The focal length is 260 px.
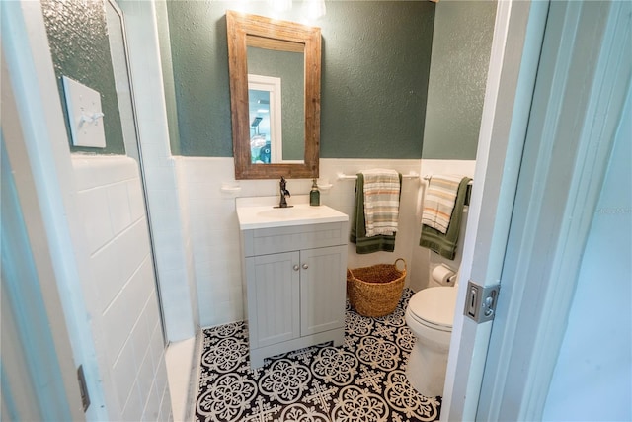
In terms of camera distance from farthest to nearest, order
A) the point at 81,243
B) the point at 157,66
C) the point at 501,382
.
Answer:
the point at 157,66 > the point at 501,382 > the point at 81,243

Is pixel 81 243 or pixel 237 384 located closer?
pixel 81 243

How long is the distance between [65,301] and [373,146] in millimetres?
1894

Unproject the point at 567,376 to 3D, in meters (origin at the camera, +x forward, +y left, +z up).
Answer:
(0.49, -0.48, -0.31)

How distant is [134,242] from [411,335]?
1735 millimetres

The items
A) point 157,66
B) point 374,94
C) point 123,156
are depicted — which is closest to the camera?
point 123,156

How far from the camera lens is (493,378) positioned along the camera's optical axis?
0.53 metres

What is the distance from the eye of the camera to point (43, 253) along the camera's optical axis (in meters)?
0.33

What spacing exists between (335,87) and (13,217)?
1793 millimetres

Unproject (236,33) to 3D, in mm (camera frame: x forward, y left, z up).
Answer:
(1504, 467, 1043)

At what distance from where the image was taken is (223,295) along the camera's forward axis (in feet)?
5.91

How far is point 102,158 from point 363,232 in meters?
1.67

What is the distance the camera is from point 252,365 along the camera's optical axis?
146 centimetres

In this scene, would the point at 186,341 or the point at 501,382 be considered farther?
the point at 186,341

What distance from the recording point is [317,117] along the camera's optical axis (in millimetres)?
1739

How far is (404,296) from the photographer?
2.20 m

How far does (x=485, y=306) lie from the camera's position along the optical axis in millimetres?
511

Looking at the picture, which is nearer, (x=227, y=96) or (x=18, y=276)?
(x=18, y=276)

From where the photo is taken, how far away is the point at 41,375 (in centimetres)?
31

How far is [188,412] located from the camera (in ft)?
3.93

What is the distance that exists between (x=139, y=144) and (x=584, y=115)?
158 cm

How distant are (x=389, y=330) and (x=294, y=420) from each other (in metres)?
0.87

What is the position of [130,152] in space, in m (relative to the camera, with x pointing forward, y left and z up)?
(1.18, 0.85, 0.27)
